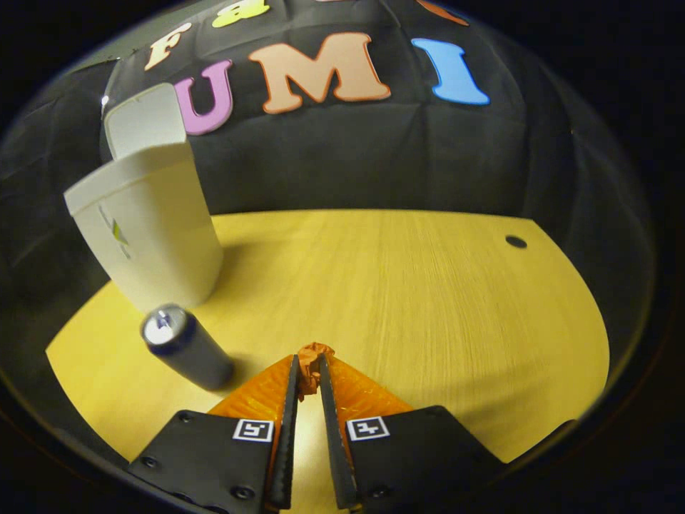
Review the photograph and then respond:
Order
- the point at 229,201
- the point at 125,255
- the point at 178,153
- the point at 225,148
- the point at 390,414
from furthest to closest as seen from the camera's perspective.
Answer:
the point at 229,201 → the point at 225,148 → the point at 178,153 → the point at 125,255 → the point at 390,414

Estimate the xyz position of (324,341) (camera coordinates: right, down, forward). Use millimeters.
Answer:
(-18, 108, 251)

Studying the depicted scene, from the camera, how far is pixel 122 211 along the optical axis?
18.5cm

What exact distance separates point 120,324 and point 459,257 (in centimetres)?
63.7

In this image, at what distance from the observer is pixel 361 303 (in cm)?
30.3

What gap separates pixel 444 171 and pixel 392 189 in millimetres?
158

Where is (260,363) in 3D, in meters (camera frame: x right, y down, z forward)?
(-0.088, 0.133, 0.223)

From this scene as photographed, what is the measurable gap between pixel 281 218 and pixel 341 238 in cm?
21.7

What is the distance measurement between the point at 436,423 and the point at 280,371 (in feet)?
0.295

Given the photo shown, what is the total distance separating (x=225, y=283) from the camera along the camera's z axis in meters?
0.359

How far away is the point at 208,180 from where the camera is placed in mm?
674

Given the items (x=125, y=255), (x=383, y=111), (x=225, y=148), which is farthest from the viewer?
(x=225, y=148)

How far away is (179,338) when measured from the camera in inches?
5.48

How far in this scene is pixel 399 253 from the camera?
0.408m

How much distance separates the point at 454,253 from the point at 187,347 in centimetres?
42.7

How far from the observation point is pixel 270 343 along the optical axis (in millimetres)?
250

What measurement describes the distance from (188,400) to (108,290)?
0.464 metres

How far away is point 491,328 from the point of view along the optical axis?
9.59 inches

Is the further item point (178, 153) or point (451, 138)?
point (451, 138)

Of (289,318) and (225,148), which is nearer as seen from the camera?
(289,318)

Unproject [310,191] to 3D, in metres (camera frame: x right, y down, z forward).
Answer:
(-0.086, -0.217, 0.657)

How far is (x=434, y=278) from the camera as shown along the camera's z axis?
1.109ft

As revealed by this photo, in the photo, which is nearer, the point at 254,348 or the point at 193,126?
the point at 254,348
